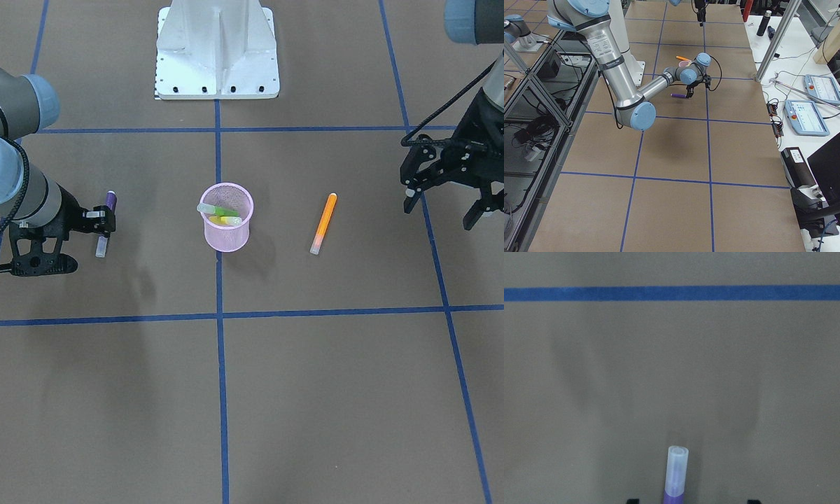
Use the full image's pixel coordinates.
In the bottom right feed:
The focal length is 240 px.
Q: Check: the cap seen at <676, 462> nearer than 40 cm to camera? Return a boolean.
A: true
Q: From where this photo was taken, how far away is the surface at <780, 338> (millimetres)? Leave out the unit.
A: 169
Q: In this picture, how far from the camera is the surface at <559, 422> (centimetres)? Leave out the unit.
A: 20.3
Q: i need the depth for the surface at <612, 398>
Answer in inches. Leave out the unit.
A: 7.6
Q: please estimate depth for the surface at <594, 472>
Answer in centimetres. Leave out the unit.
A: 20.9
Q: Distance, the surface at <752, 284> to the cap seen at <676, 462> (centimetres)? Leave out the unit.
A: 13.8
